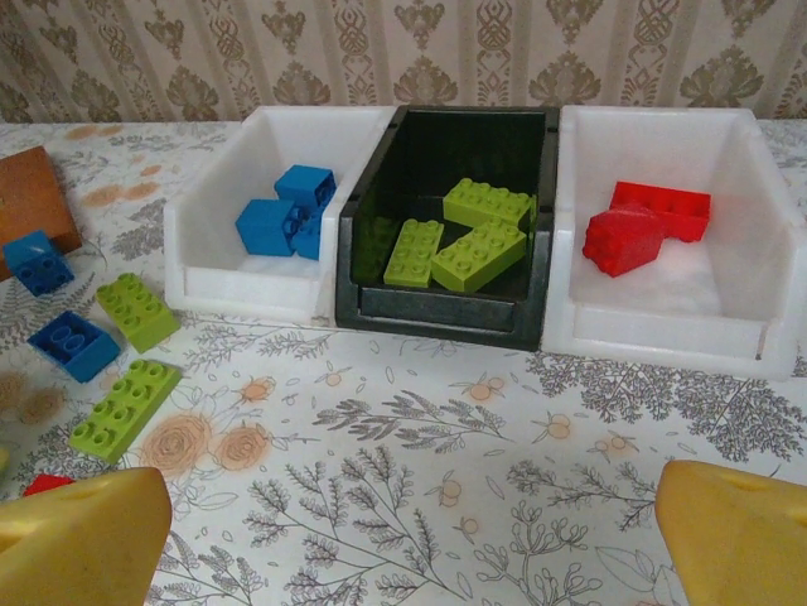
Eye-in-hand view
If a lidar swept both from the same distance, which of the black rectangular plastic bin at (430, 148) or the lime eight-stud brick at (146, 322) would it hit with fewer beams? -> The lime eight-stud brick
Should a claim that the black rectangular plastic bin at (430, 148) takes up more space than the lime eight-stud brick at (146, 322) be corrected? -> No
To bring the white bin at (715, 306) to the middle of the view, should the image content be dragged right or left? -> Left
